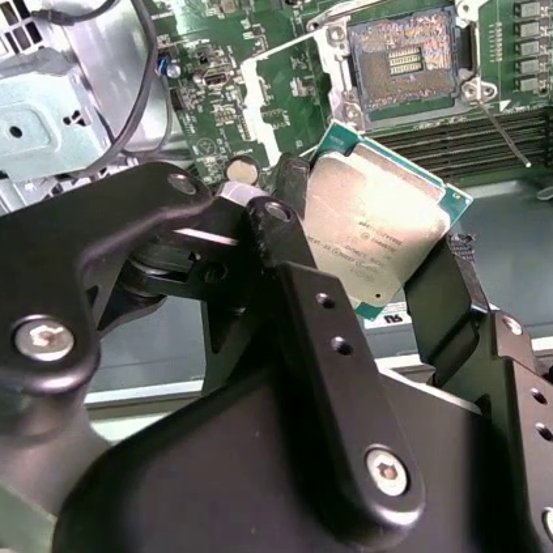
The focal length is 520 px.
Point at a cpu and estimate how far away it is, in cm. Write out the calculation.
Pixel: (375, 232)
Opposite edges: (308, 175), (422, 261)
Size in pixels = √((422 − 308)² + (261 − 175)²) = 143 px
Actual size ≈ 4.3 cm
Depth = focal length × actual size / size in pixels = 520 × 4.3 / 143 = 15.6 cm
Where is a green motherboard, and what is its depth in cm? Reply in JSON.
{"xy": [216, 56], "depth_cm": 29.9}
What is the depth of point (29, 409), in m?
0.058
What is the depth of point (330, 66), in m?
0.292
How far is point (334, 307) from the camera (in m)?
0.088
